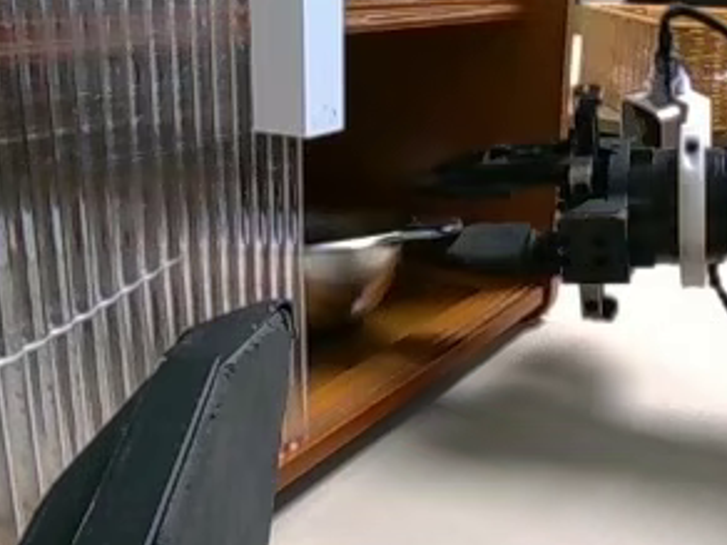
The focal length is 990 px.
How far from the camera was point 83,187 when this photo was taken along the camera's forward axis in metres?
0.259

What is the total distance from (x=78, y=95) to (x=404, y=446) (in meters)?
0.189

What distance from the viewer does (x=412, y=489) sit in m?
0.348

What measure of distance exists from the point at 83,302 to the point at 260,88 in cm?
8.5

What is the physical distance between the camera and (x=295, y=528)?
0.325 meters

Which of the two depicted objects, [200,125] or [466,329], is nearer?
[200,125]

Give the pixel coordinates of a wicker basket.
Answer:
(723, 60)

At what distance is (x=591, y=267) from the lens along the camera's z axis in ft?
1.308

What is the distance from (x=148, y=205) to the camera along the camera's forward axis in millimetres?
277

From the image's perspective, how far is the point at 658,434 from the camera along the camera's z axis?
0.378 metres

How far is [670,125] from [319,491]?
0.661 ft

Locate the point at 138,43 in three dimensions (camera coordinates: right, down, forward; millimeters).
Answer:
(-57, -59, 267)

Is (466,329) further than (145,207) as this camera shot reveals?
Yes

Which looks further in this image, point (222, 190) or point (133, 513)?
point (222, 190)

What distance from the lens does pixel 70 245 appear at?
10.16 inches

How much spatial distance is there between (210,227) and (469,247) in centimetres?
16.4

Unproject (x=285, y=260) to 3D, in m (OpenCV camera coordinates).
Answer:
(-0.025, -0.004, 0.329)

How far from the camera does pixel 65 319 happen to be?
261mm
